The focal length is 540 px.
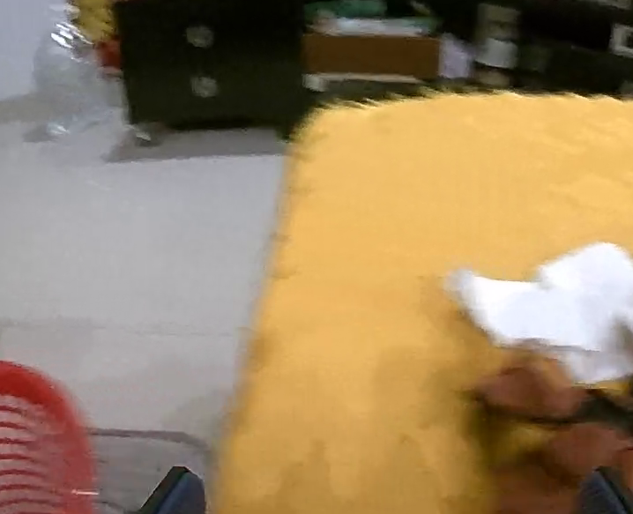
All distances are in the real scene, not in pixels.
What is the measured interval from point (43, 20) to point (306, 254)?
194.8 cm

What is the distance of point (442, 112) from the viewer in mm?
527

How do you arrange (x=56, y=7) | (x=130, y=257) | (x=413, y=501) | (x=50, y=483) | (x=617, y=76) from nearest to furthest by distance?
(x=413, y=501) → (x=50, y=483) → (x=130, y=257) → (x=617, y=76) → (x=56, y=7)

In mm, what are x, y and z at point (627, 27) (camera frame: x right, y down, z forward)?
(753, -615, 1138)

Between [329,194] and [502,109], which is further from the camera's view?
[502,109]

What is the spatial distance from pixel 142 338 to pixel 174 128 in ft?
2.93

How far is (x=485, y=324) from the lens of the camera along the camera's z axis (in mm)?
227

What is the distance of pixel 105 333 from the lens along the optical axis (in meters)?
0.88

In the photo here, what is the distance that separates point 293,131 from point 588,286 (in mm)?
1257

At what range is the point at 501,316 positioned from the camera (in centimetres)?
23.0

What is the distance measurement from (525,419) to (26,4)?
2.17 m

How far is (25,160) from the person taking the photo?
5.133 ft

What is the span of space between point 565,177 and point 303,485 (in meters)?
0.34

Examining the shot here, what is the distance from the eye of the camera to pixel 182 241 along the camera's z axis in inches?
42.91

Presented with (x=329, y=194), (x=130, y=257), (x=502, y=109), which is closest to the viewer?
(x=329, y=194)

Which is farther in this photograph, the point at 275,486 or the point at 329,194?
the point at 329,194

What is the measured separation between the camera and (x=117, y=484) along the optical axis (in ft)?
1.28

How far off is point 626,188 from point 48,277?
40.49 inches

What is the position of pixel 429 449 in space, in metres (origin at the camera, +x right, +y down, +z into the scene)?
(0.046, 0.080, 0.213)

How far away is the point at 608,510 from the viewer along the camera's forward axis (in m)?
0.09

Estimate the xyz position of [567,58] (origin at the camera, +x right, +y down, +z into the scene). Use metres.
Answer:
(0.594, -0.510, 1.184)

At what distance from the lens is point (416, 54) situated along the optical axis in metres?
1.34
